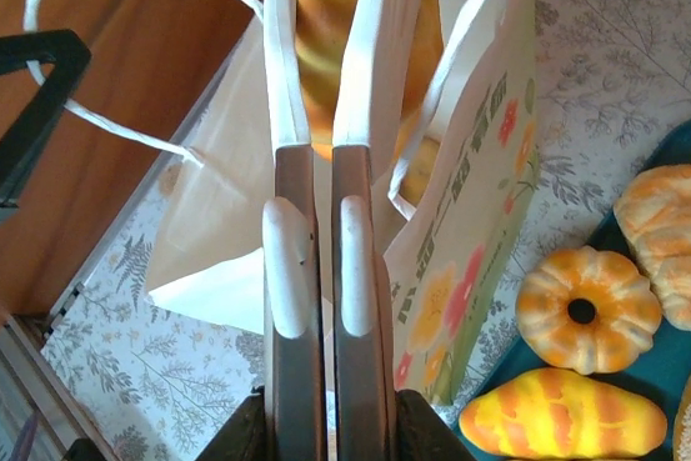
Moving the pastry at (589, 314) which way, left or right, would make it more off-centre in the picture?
right
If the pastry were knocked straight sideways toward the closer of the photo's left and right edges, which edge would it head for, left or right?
right
